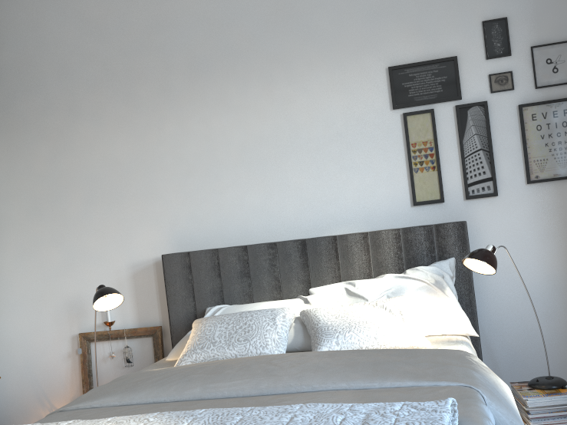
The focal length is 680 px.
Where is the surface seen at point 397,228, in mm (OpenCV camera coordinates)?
(606, 83, 3583)

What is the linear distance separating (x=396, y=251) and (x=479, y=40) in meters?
1.20

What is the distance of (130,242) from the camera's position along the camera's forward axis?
4.06 metres

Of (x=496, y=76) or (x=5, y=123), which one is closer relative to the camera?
(x=496, y=76)

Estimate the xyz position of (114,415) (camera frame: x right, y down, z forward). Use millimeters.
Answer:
(-571, 687, 2308)

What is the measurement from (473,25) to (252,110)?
4.21ft

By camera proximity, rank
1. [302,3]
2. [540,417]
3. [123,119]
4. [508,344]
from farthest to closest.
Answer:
[123,119], [302,3], [508,344], [540,417]

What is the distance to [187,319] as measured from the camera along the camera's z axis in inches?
150

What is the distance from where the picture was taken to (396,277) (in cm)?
338

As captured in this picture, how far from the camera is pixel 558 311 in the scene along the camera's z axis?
137 inches

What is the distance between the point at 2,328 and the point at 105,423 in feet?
8.49

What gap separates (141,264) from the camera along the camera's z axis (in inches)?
159

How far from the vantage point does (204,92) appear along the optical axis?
3.95m

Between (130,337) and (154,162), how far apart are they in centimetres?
104

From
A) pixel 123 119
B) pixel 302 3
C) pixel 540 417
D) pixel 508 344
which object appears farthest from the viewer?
pixel 123 119

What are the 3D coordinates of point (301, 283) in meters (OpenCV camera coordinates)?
(0.10, 0.38, 3.64)

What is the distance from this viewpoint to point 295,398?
7.26 ft

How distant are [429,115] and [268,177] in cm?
95

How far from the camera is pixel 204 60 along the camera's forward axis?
3.94 metres

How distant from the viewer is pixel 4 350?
168 inches

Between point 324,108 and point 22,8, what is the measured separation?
1.98m

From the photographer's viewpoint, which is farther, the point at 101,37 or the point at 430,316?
the point at 101,37
